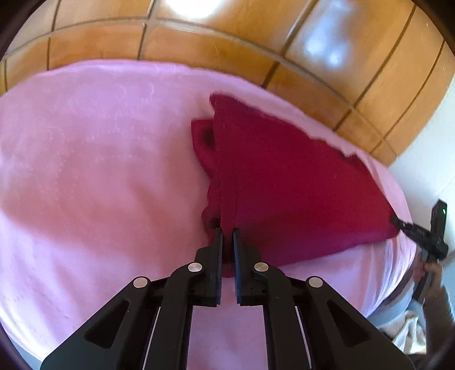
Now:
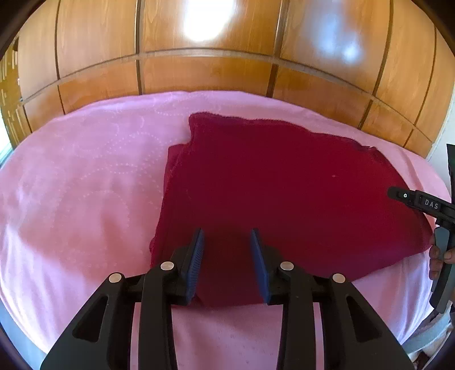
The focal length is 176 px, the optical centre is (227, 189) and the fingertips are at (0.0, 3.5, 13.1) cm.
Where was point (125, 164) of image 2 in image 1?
[142, 129]
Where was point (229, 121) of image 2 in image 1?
[251, 111]
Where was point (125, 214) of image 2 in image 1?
[157, 181]
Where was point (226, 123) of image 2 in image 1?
[249, 112]
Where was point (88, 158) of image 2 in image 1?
[92, 119]
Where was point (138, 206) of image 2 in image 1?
[172, 174]
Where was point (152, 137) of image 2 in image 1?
[166, 106]
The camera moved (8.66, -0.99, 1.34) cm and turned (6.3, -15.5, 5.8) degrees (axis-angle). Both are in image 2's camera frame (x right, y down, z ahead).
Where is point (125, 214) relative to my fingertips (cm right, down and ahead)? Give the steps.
Match in image 1: (157, 181)
Lens distortion: too large to triangulate
Depth by eye ≈ 16.2 cm
Right of the camera ≈ -10.8 cm
Down from the camera ≈ 2.7 cm
Offset = (right, down, depth) − fingertips = (-10.8, 2.7, 16.2) − (0.0, 3.5, 13.1) = (-10.8, -0.8, 3.1) cm
Between the fingers? no
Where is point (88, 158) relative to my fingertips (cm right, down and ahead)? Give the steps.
Match in image 1: (92, 119)
Lens distortion: too large to triangulate
Depth by eye ≈ 21.5 cm
Right of the camera ≈ -22.6 cm
Down from the camera ≈ -4.9 cm
Offset = (right, down, depth) − fingertips = (-22.6, -4.9, 21.5) − (0.0, 3.5, 13.1) = (-22.6, -8.4, 8.4) cm
Between the fingers? no
